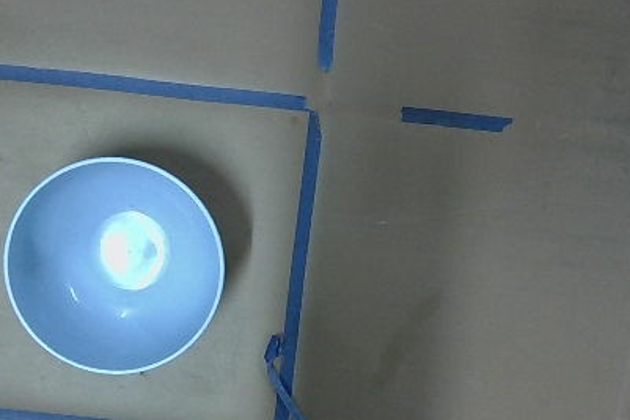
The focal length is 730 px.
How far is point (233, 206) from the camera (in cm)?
49.5
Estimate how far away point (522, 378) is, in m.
0.508
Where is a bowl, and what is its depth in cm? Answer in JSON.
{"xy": [115, 261], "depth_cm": 49.4}
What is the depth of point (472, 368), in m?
0.507
